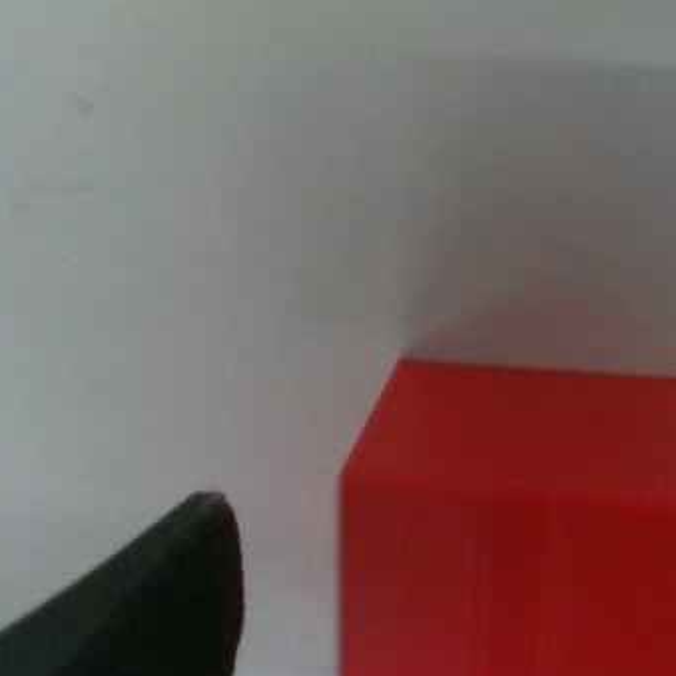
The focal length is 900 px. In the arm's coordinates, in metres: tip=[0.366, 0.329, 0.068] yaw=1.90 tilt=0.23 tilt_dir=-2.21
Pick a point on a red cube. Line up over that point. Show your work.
Red cube: at (551, 517)
Spot straight below the gripper: (511, 564)
Error right in the picture ≈ 0.005 m
Error up in the picture ≈ 0.008 m
Picture right, in the arm's axes = (cos(yaw), sin(yaw)) = (cos(1.90), sin(1.90)) = (-0.323, 0.946)
Picture up, in the arm's axes = (-sin(yaw), cos(yaw)) = (-0.946, -0.323)
Move = error right × picture right + error up × picture up = 0.005 × (-0.323, 0.946) + 0.008 × (-0.946, -0.323) = (-0.009, 0.002) m
Goal = tip + move = (0.366, 0.329) + (-0.009, 0.002) = (0.357, 0.331) m
Distance to move = √((-0.009)² + 0.002²) = 0.009 m
Lined up already (within 0.02 m)? 0.009 < 0.02, so yes
